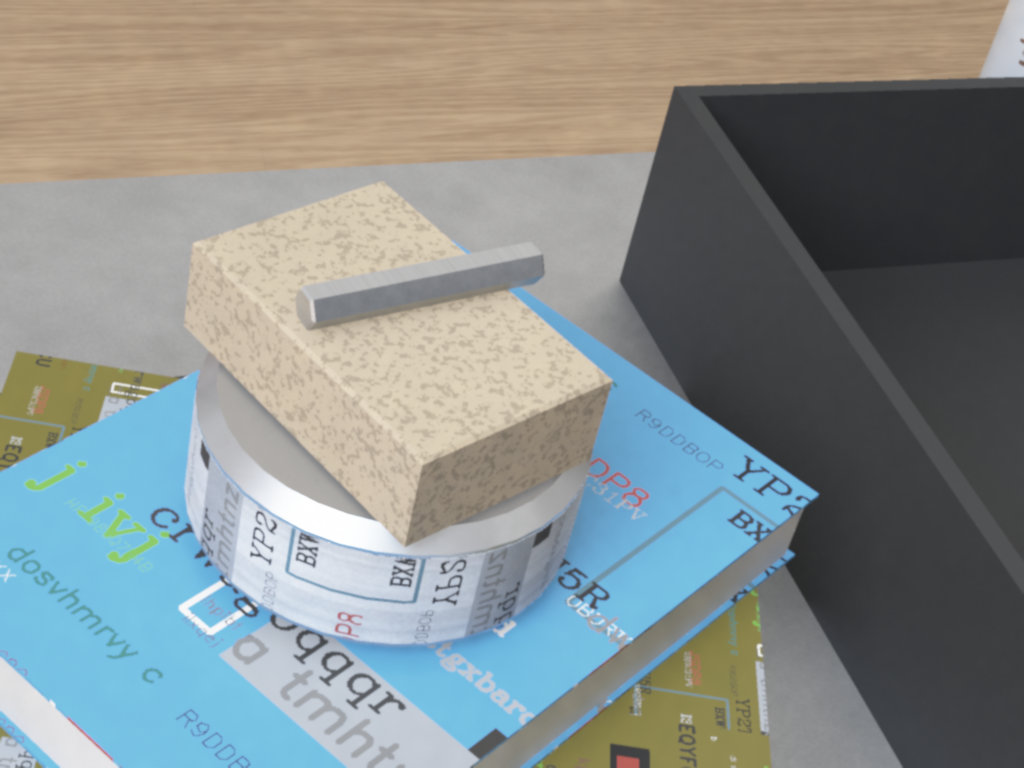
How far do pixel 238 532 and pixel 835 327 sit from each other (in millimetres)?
190

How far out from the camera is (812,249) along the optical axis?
652 mm

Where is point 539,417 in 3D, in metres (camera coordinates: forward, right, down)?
(0.384, 0.005, 0.007)

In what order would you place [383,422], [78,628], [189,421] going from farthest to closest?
[189,421], [78,628], [383,422]

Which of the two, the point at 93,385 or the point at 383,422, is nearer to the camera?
the point at 383,422

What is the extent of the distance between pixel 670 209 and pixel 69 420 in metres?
0.211

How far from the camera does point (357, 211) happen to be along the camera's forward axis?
16.58 inches

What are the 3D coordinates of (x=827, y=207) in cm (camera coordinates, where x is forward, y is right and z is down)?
(64.1, 10.3, -5.8)

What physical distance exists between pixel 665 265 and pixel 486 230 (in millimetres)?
70

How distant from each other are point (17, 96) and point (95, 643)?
70.60 inches

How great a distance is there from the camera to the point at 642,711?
43.7 cm

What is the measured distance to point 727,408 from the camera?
57.7 centimetres

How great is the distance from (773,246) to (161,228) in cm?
19.6

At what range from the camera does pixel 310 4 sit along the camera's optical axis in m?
2.352

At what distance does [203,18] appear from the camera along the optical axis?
2.283 metres

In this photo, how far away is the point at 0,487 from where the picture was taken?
1.382 feet

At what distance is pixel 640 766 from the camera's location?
1.393 ft

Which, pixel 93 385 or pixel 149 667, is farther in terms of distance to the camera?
pixel 93 385

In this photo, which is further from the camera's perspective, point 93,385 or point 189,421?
point 93,385

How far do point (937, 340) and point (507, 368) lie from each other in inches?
11.40

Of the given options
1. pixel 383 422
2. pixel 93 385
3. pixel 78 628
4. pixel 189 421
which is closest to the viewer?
pixel 383 422

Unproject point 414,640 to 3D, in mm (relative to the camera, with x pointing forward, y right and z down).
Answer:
(402, -20, 52)

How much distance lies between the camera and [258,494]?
1.276ft
